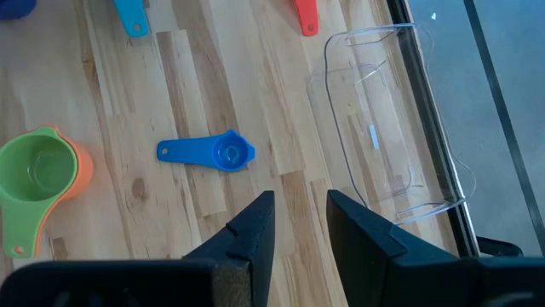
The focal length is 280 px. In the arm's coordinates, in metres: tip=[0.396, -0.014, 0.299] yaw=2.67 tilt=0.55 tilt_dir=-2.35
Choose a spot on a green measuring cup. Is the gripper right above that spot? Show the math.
Green measuring cup: pixel (38, 161)
Spot straight below the gripper: (247, 199)
Offset right in the image ≈ -0.265 m
Offset up in the image ≈ 0.046 m
Image right, in the arm's axes = (cos(yaw), sin(yaw)) = (cos(2.67), sin(2.67)) = (-0.891, 0.454)
Image up, in the arm's axes = (-sin(yaw), cos(yaw)) = (-0.454, -0.891)
Move = offset right * image right + offset up * image up = -0.265 * (-0.891, 0.454) + 0.046 * (-0.454, -0.891) = (0.215, -0.161) m
New position = tip + move = (0.396, -0.014) + (0.215, -0.161) = (0.611, -0.175) m
Length of the move = sqrt(0.215^2 + (-0.161)^2) = 0.269 m
Lined up (within 0.02 m)? 0.269 >= 0.02, so no
